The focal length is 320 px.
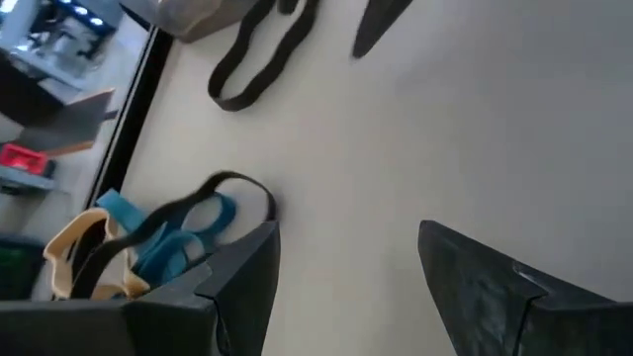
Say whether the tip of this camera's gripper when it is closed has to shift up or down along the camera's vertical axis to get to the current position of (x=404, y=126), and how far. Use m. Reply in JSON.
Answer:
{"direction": "up", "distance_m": 0.052}

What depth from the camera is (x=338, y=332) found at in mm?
169

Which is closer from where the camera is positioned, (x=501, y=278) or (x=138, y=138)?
(x=501, y=278)

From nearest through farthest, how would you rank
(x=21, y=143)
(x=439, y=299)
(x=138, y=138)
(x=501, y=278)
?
(x=501, y=278) < (x=439, y=299) < (x=138, y=138) < (x=21, y=143)

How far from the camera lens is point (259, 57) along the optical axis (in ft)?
0.93

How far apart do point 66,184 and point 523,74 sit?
2.88 meters

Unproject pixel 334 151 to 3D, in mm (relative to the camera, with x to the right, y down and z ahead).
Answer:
(10, -19, 210)

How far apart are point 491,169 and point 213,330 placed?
0.15 metres

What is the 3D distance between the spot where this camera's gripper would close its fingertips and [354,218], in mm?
79

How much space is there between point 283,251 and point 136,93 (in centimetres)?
26.1

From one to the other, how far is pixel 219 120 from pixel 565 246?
0.26m

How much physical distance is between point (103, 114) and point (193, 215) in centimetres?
266.5

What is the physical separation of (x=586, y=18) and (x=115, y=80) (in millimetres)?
2972

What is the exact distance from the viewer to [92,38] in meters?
2.88

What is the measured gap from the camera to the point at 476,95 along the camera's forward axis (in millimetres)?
178

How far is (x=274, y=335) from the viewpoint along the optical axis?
7.32 inches

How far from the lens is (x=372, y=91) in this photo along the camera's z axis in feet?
0.70

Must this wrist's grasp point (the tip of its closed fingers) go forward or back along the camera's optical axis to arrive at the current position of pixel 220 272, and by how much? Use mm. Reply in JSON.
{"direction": "back", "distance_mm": 41}

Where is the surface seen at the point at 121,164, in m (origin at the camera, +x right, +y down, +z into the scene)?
(-0.200, -0.017, 0.320)

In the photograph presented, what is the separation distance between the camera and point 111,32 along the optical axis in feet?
9.32

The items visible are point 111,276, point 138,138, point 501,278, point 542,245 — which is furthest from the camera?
point 138,138

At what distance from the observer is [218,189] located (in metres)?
0.25

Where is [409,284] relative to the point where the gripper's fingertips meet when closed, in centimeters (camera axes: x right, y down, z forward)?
(3.5, 3.3, 5.1)

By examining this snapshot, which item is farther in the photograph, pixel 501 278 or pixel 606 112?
pixel 606 112

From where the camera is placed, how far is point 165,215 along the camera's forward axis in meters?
0.24

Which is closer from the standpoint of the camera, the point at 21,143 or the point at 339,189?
the point at 339,189

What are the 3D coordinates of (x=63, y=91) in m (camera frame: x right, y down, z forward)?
(-2.230, -0.785, 2.761)
